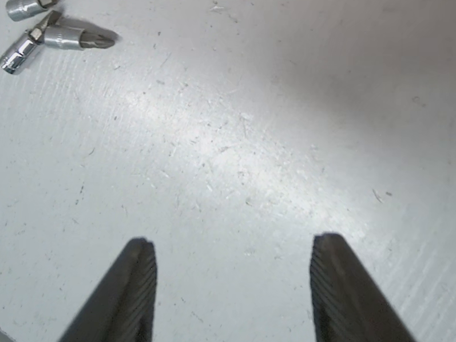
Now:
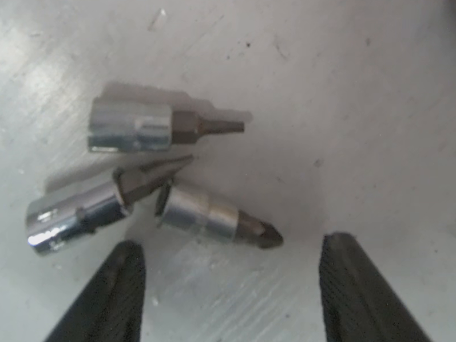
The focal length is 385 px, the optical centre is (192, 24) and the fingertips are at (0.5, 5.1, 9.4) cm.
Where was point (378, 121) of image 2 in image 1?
out of view
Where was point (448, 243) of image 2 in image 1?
[216, 18]
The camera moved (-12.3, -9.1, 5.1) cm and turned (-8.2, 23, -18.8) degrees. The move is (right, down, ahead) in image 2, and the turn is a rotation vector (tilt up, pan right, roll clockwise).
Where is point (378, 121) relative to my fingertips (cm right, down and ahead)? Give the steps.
In image 1: out of view, so can't triangulate
Depth: about 9.7 cm
Right of the camera = (x - centre x) * depth / focal length = (378 - 192) * 9.7 / 385 = 4.7 cm
Down from the camera = (y - centre y) * depth / focal length = (121 - 24) * 9.7 / 385 = 2.4 cm
Offset = (right, down, depth) - fingertips = (4.7, 2.4, 9.7) - (0.5, 5.1, 9.4) = (4.2, -2.7, 0.3) cm
If I closed now, would that point be between the fingertips? no
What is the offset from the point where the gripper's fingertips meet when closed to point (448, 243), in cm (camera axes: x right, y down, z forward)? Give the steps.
In image 1: (216, 18)
Lens distortion: small
Without the rotation = (216, 18) rotated by (8.2, -23, 18.8) degrees = (69, -57)
Shift in x = 69 - 448 = -379 px
Pixels from centre = 69 - 192 = -123 px
Depth = (focal length * move right - pixels from centre * move ahead) / shift = (385 * (-12.3) - (-123) * 5.1) / (-379) = (-4735.5 - (-627.3)) / (-379) = -4108.2 / (-379) = 10.8 cm
Right of the camera: about 7.2 cm
Down from the camera: about 5.7 cm
Offset = (right, down, depth) - fingertips = (7.2, 5.7, 10.8) - (0.5, 5.1, 9.4) = (6.7, 0.6, 1.4) cm
If I closed now, would that point be between the fingertips? no
